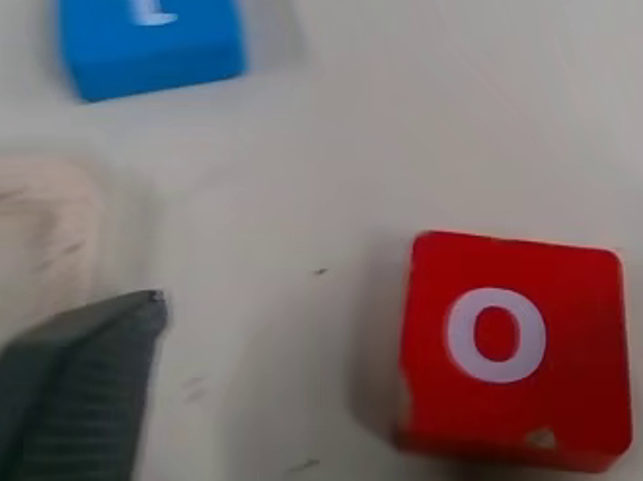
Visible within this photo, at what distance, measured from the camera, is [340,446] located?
0.107 m

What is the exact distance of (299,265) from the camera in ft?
0.395

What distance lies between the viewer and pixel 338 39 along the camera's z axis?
0.143m

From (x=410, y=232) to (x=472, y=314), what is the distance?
0.083 ft

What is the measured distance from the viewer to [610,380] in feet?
0.315

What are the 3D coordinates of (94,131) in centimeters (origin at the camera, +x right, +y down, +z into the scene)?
(-3.7, -1.8, 13.1)

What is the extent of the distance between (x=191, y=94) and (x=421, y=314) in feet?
0.200

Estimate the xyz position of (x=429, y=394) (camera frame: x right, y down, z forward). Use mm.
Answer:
(14, 19, 96)

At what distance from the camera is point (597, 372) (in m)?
0.097

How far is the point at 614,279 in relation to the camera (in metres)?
0.103

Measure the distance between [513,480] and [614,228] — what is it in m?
0.045

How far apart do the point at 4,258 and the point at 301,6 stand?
70 mm

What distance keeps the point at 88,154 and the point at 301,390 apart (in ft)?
0.172

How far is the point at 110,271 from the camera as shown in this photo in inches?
4.62

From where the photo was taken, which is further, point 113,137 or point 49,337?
point 113,137

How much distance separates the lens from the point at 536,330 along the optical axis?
0.100m

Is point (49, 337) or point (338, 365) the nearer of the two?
point (49, 337)

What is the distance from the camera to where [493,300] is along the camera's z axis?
102mm

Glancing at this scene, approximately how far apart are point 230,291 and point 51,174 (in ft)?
0.113

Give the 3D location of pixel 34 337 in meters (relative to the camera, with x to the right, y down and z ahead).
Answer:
(-0.029, 0.010, 0.079)
